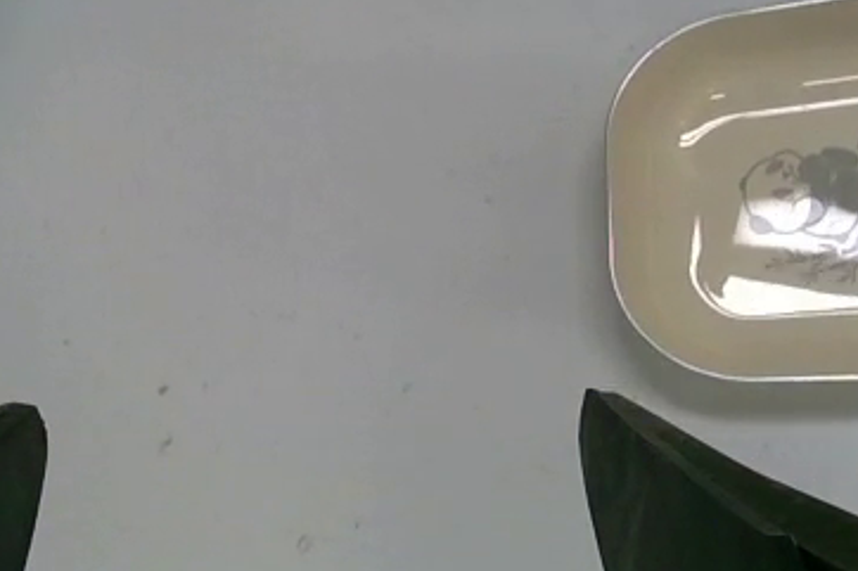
To center on the pinkish-tan plate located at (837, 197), the arm must translate right.
The approach-axis offset between the TCP and the pinkish-tan plate is 17.5 centimetres.
